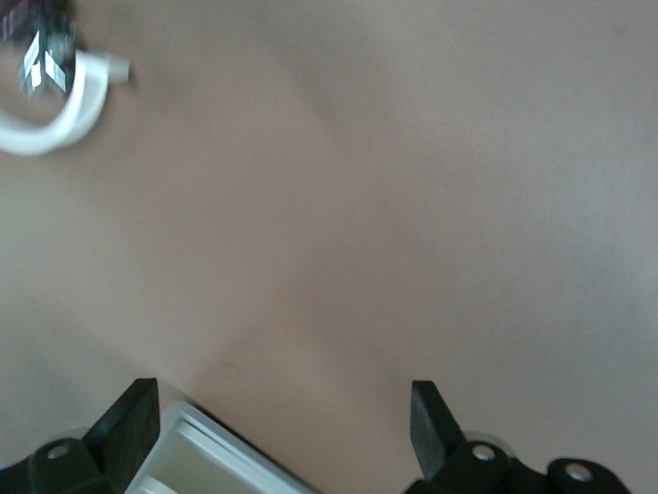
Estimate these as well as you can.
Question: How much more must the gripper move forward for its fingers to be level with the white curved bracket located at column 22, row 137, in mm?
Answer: Around 188 millimeters.

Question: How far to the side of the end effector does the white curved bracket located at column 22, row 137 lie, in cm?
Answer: 22.2 centimeters left.

